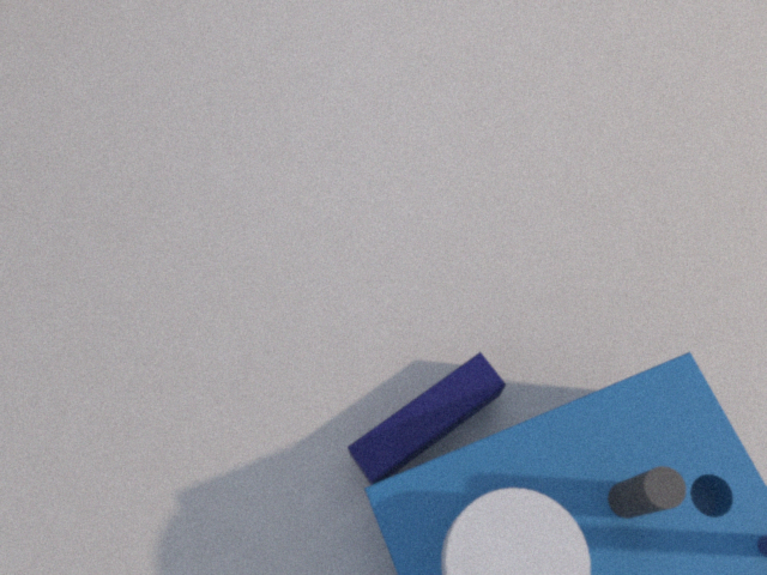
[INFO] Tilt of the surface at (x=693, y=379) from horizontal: 0°
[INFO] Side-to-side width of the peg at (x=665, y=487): 0.011m
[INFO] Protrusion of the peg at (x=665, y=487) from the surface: 0.037m
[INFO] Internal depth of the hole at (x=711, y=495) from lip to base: 0.014m
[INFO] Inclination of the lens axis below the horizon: 70°
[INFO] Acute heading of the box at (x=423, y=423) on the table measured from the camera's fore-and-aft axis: 57°
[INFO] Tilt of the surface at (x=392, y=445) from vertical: 90°
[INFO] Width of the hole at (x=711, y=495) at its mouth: 0.013m
